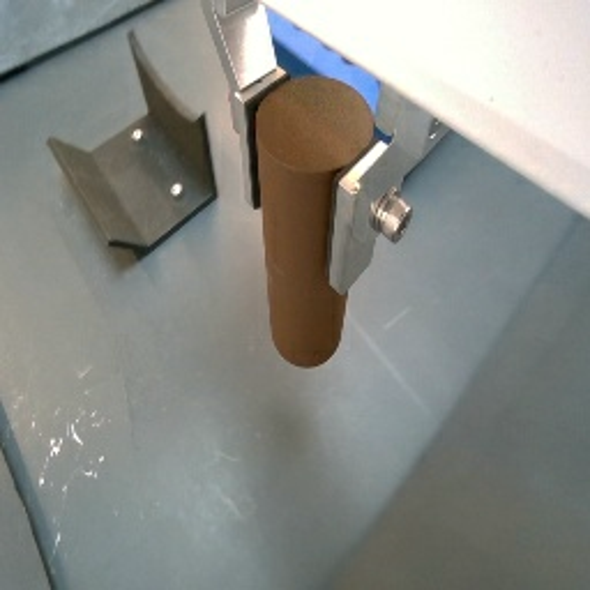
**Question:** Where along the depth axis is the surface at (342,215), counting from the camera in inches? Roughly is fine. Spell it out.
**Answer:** Four inches.

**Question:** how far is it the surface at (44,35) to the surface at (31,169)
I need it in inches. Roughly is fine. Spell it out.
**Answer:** Six inches.

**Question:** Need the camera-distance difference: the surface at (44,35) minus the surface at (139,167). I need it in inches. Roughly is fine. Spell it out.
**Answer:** Three inches.

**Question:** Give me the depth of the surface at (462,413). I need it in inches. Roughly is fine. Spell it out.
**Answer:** Eleven inches.

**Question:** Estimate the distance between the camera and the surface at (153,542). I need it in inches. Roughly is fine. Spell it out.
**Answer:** Nine inches.

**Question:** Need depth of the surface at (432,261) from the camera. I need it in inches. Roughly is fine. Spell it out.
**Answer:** Thirteen inches.

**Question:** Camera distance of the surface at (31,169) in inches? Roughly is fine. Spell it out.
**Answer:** Fourteen inches.

